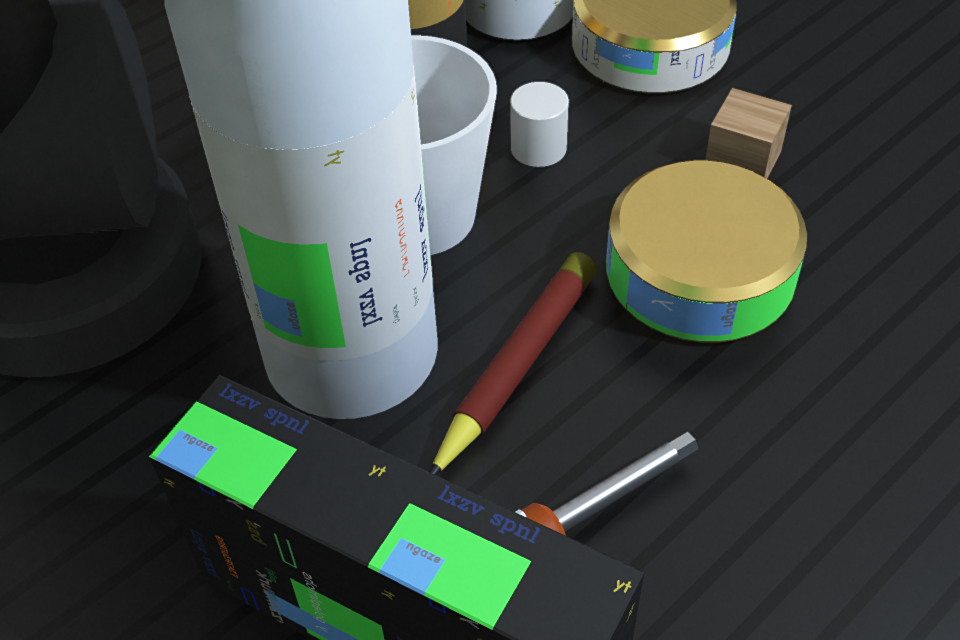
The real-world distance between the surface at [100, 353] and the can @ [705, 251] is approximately 0.261 metres.
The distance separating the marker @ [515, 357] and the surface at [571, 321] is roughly 0.042 metres.
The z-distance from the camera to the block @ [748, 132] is 0.551 metres.
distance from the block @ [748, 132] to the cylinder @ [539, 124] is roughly 0.098 metres
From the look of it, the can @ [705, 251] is 0.496 metres from the camera.
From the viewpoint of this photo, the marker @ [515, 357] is 0.489 metres away.
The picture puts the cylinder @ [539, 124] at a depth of 0.561 metres.
